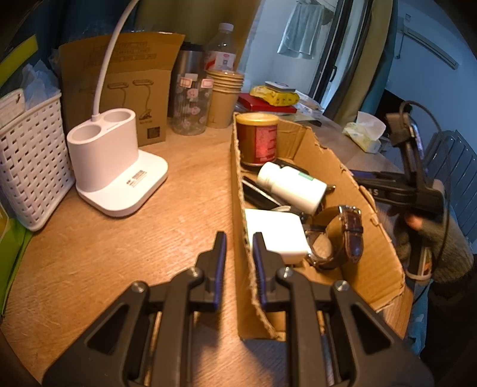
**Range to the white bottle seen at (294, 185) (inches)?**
8 in

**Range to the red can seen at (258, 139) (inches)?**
9 in

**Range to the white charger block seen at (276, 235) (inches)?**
6 in

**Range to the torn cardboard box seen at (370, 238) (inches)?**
5 in

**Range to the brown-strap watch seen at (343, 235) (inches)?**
5 in

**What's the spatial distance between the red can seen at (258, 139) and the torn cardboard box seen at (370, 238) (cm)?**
17 cm

